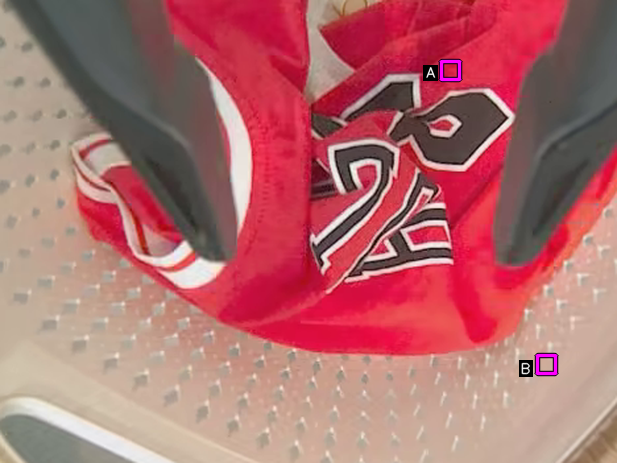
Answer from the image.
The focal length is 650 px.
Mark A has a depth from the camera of 25 centimeters.
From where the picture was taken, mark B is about 21 centimeters away.
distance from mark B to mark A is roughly 12 centimeters
